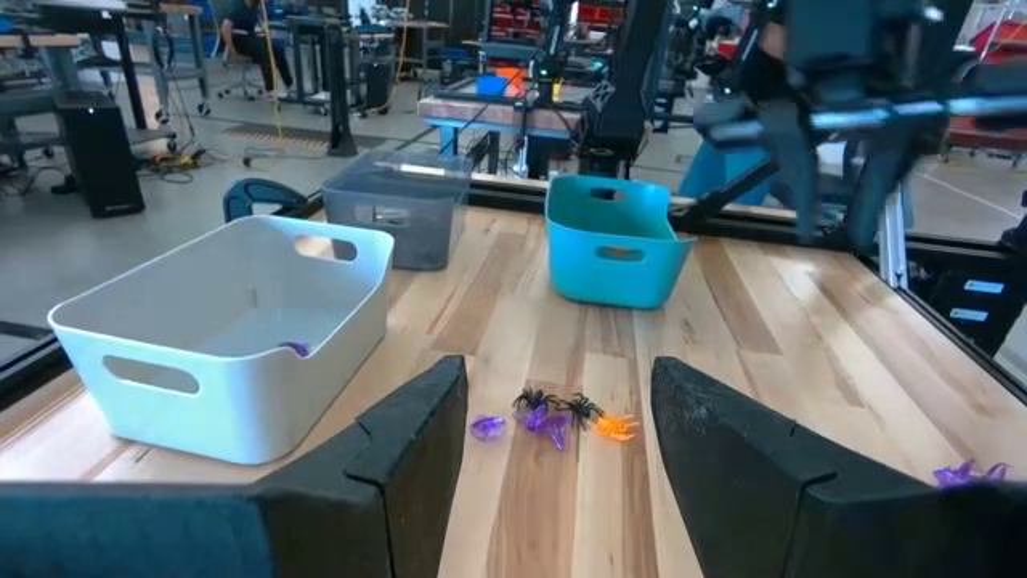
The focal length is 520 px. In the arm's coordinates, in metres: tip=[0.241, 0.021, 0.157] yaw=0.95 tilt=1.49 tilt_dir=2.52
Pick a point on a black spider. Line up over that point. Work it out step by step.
Black spider: pixel (580, 407)
Going straight down, the gripper lands: below the image
Gap right in the image ≈ 0.044 m
Gap up in the image ≈ 0.213 m
Image right, in the arm's axes = (cos(yaw), sin(yaw)) = (cos(0.95), sin(0.95)) = (0.582, 0.813)
Image up, in the arm's axes = (-sin(yaw), cos(yaw)) = (-0.813, 0.582)
Move = gap right · image right + gap up · image up = 0.044 · (0.582, 0.813) + 0.213 · (-0.813, 0.582) = (-0.148, 0.160) m
Goal = tip + move = (0.241, 0.021) + (-0.148, 0.160) = (0.093, 0.181) m
Distance to move = √((-0.148)² + 0.160²) = 0.218 m
Lined up to begin with (within 0.02 m)? 0.218 ≥ 0.02, so no
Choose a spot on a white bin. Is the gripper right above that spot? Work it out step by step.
White bin: pixel (212, 379)
Going straight down, the gripper lands: below the image
Gap right in the image ≈ -0.162 m
Gap up in the image ≈ 0.131 m
Image right, in the arm's axes = (cos(yaw), sin(yaw)) = (cos(0.95), sin(0.95)) = (0.582, 0.813)
Image up, in the arm's axes = (-sin(yaw), cos(yaw)) = (-0.813, 0.582)
Move = gap right · image right + gap up · image up = -0.162 · (0.582, 0.813) + 0.131 · (-0.813, 0.582) = (-0.201, -0.055) m
Goal = tip + move = (0.241, 0.021) + (-0.201, -0.055) = (0.040, -0.034) m
Distance to move = √((-0.201)² + (-0.055)²) = 0.208 m
Lined up (within 0.02 m)? 0.208 ≥ 0.02, so no
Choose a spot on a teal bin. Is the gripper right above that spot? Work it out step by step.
Teal bin: pixel (618, 254)
Going straight down, the gripper lands: below the image
Gap right in the image ≈ 0.091 m
Gap up in the image ≈ 0.381 m
Image right, in the arm's axes = (cos(yaw), sin(yaw)) = (cos(0.95), sin(0.95)) = (0.582, 0.813)
Image up, in the arm's axes = (-sin(yaw), cos(yaw)) = (-0.813, 0.582)
Move = gap right · image right + gap up · image up = 0.091 · (0.582, 0.813) + 0.381 · (-0.813, 0.582) = (-0.257, 0.296) m
Goal = tip + move = (0.241, 0.021) + (-0.257, 0.296) = (-0.016, 0.317) m
Distance to move = √((-0.257)² + 0.296²) = 0.392 m
Lined up (within 0.02 m)? 0.392 ≥ 0.02, so no
